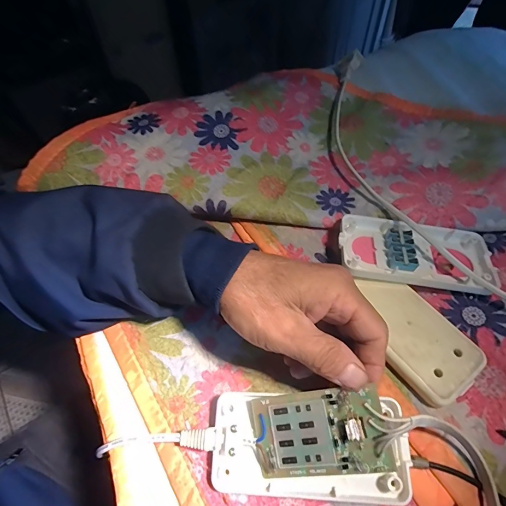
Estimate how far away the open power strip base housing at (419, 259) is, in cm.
28.0
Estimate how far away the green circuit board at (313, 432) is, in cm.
21.5
